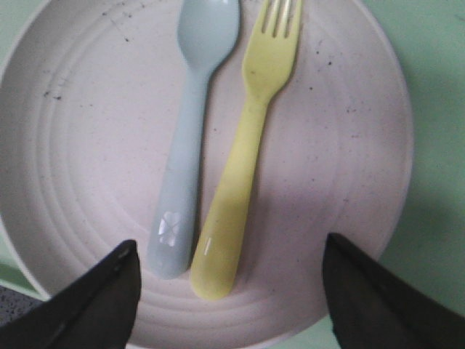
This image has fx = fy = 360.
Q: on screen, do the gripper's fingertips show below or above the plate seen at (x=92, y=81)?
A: below
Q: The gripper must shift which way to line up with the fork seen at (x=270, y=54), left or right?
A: right
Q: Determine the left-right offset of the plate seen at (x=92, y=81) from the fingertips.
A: left 7.7 centimetres
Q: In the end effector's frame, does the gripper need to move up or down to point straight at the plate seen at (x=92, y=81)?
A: up
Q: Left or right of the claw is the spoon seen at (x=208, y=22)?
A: left
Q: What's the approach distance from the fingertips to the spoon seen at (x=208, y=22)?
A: 9.9 centimetres
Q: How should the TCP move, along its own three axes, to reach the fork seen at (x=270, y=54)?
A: right 1.7 centimetres, up 6.0 centimetres and forward 9.5 centimetres
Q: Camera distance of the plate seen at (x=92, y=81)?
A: 19.2 centimetres
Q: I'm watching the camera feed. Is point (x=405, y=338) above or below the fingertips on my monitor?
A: below
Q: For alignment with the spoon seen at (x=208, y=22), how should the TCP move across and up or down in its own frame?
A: left 1.5 centimetres and up 7.5 centimetres
